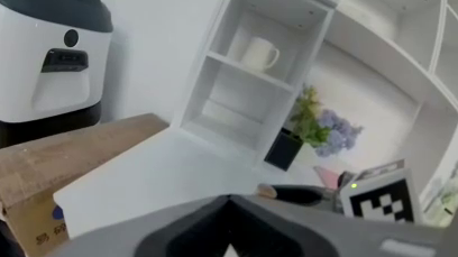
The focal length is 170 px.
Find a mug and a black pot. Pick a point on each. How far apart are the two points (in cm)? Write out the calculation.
Mug: pixel (256, 57), depth ≈ 47.5 cm
Black pot: pixel (286, 147), depth ≈ 53.0 cm
Gap in the image plane ≈ 29.8 cm
Depth gap = 53.0 − 47.5 = 5.5 cm
Distance = √(gap in the image plane² + depth gap²) = √(29.8² + 5.5²) = 30.3 cm
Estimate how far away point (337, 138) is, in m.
0.406
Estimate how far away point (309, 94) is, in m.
0.609
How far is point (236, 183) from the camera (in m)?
0.399
